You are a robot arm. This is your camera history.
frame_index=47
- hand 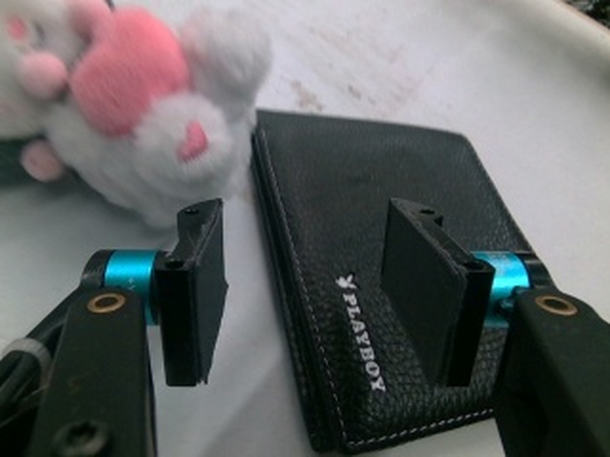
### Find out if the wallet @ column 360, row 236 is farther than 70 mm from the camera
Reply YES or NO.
YES

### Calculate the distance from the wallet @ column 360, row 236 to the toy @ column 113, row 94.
92 mm

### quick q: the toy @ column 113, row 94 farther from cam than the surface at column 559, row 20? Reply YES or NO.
NO

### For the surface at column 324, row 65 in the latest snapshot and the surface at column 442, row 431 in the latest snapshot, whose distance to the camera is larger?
the surface at column 324, row 65 in the latest snapshot

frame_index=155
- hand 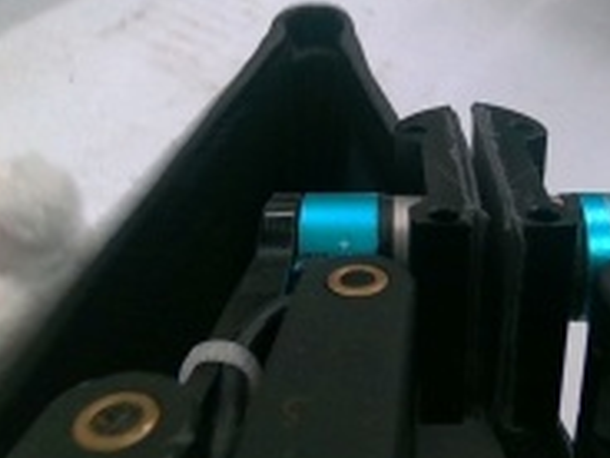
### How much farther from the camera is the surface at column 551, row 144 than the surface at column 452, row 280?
213 mm

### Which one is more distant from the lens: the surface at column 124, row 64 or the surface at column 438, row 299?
the surface at column 124, row 64

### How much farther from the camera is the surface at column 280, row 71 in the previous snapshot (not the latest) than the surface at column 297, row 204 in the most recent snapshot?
105 mm

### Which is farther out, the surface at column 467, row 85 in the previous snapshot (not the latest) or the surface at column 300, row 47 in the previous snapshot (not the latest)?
the surface at column 467, row 85 in the previous snapshot (not the latest)

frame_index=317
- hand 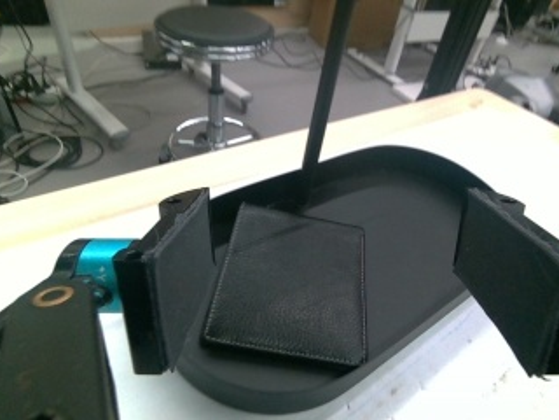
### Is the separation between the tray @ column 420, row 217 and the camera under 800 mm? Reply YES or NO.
YES

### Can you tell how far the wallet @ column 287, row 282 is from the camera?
244 mm

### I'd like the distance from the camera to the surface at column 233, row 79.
1947 mm

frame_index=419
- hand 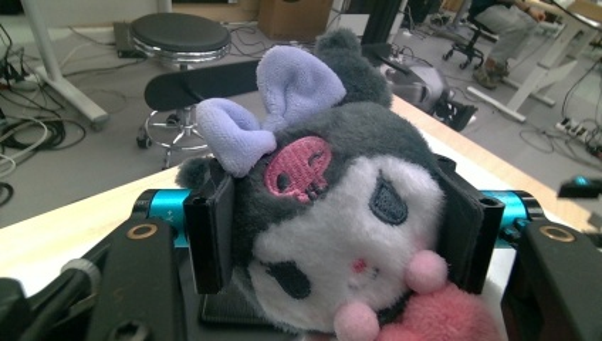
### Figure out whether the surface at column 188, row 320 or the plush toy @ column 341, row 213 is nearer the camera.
the plush toy @ column 341, row 213

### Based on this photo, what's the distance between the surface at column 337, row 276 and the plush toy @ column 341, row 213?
17 mm

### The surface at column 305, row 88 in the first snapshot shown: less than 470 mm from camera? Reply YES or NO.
YES

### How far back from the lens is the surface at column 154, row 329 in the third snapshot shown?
76 mm

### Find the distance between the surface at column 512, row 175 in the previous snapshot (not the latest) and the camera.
402 mm

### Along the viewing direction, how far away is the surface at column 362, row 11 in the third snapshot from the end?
342 mm

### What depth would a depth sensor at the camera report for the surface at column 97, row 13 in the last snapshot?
1429 mm

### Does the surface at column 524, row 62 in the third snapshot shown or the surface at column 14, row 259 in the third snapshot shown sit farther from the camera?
the surface at column 524, row 62 in the third snapshot shown

